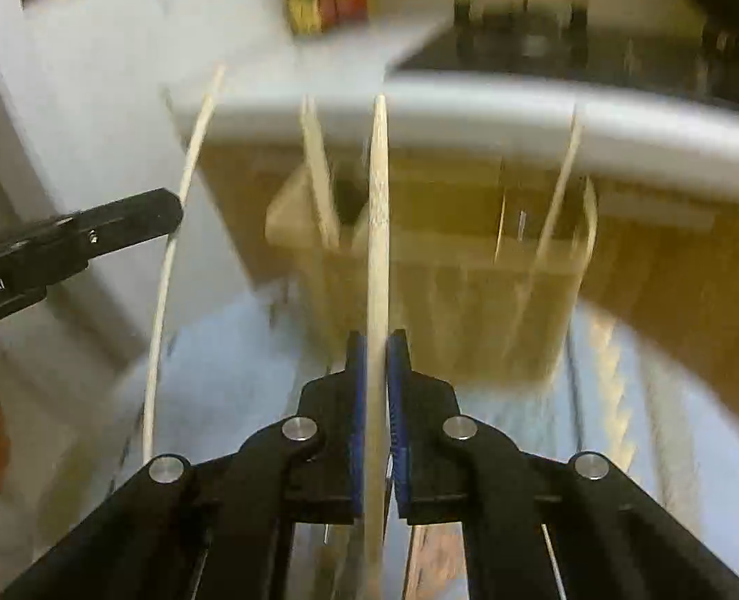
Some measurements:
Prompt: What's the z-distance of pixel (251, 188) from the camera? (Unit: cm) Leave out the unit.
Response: 67.4

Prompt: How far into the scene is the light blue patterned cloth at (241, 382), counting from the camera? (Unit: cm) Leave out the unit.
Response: 36.0

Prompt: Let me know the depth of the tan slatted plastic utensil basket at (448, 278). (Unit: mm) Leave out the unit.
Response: 243

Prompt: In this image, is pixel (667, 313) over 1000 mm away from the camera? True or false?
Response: False

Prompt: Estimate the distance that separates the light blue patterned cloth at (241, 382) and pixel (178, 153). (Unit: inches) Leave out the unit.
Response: 18.2

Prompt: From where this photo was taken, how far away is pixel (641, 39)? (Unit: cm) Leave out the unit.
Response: 53.2

